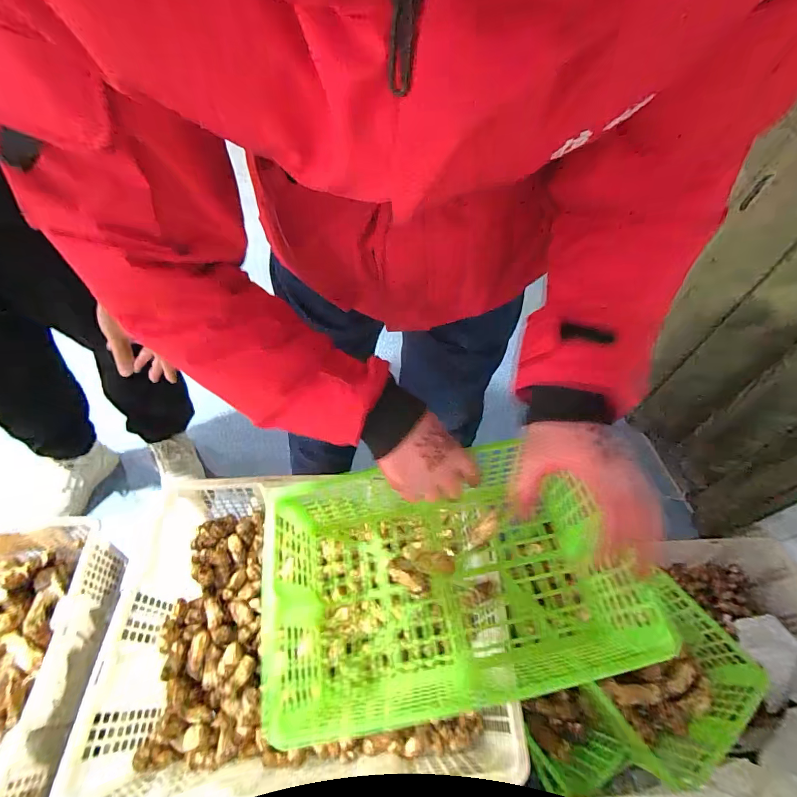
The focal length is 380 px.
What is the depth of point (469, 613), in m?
0.356
